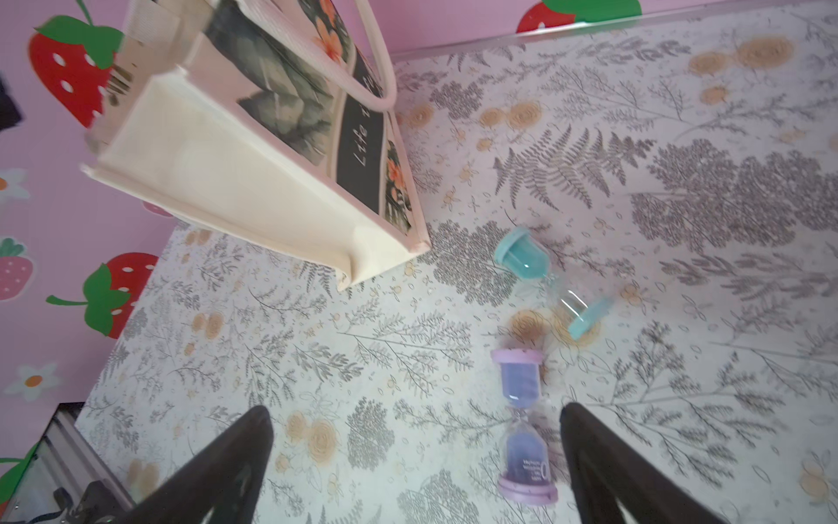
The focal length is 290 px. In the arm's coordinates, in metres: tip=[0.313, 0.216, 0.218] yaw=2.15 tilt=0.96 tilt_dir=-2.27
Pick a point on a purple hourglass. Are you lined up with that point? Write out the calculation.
Purple hourglass: at (524, 426)
Going straight down, the gripper lands at: (500, 412)
Error right in the image ≈ 0.021 m
Error up in the image ≈ -0.009 m
Image right, in the arm's axes = (cos(yaw), sin(yaw)) = (cos(2.15), sin(2.15)) = (-0.547, 0.837)
Image up, in the arm's axes = (-sin(yaw), cos(yaw)) = (-0.837, -0.547)
Move = error right · image right + error up · image up = 0.021 · (-0.547, 0.837) + (-0.009) · (-0.837, -0.547) = (-0.004, 0.022) m
New position = tip + move = (0.313, 0.216) + (-0.004, 0.022) = (0.309, 0.238) m
Distance to move = √((-0.004)² + 0.022²) = 0.022 m
Lined up (within 0.02 m)? 0.022 ≥ 0.02, so no
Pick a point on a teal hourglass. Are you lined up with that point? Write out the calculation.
Teal hourglass: at (526, 256)
Going straight down, the gripper lands at: (500, 412)
Error right in the image ≈ 0.043 m
Error up in the image ≈ 0.124 m
Image right, in the arm's axes = (cos(yaw), sin(yaw)) = (cos(2.15), sin(2.15)) = (-0.547, 0.837)
Image up, in the arm's axes = (-sin(yaw), cos(yaw)) = (-0.837, -0.547)
Move = error right · image right + error up · image up = 0.043 · (-0.547, 0.837) + 0.124 · (-0.837, -0.547) = (-0.127, -0.032) m
New position = tip + move = (0.313, 0.216) + (-0.127, -0.032) = (0.186, 0.184) m
Distance to move = √((-0.127)² + (-0.032)²) = 0.131 m
Lined up (within 0.02 m)? 0.131 ≥ 0.02, so no
